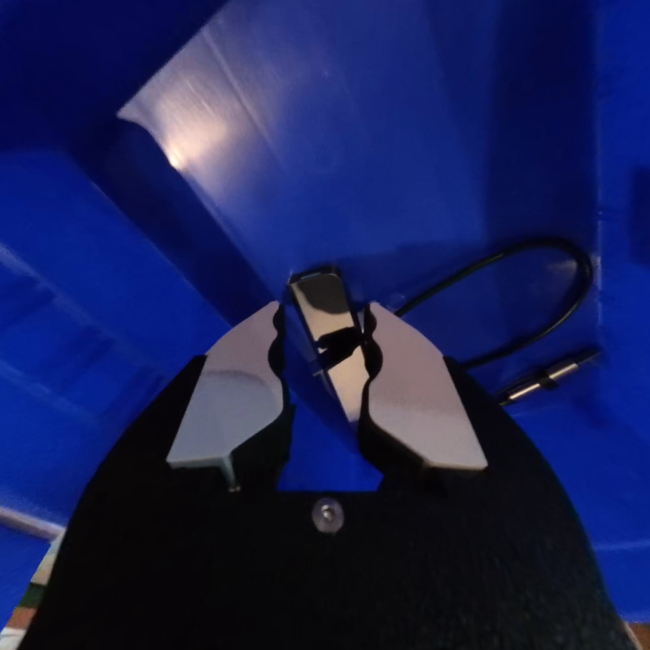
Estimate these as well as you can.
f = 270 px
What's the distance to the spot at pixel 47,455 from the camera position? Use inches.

3.1 inches

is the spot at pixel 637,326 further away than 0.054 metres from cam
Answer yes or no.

yes

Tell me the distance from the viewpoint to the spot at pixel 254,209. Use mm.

123 millimetres

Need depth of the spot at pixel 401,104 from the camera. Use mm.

98 millimetres

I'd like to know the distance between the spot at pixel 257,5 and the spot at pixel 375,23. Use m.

0.038 metres

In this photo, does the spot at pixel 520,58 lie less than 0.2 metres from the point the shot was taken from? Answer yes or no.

yes

